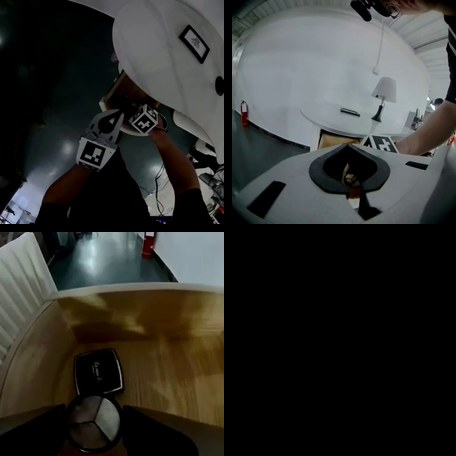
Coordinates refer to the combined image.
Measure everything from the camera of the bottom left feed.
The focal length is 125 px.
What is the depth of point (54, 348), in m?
0.16
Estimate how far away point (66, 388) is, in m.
0.18
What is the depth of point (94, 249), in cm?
167.2
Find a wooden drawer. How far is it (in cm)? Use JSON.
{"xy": [162, 318], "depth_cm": 15.3}
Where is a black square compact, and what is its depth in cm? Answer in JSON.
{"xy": [98, 372], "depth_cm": 17.2}
